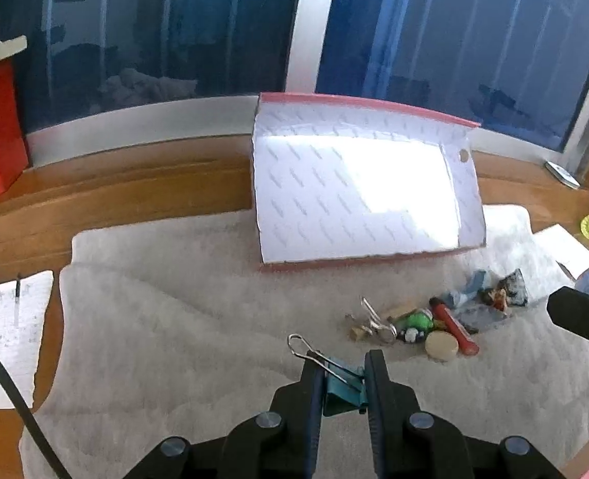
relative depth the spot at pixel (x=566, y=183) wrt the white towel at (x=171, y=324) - 218 millimetres
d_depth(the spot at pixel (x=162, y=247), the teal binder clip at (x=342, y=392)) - 249 millimetres
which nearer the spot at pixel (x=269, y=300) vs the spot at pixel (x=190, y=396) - The spot at pixel (x=190, y=396)
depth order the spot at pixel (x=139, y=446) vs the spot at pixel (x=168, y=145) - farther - The spot at pixel (x=168, y=145)
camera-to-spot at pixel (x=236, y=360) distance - 246 millimetres
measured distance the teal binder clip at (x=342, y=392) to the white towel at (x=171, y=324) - 212 millimetres
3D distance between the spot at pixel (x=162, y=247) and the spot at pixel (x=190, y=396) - 185 millimetres
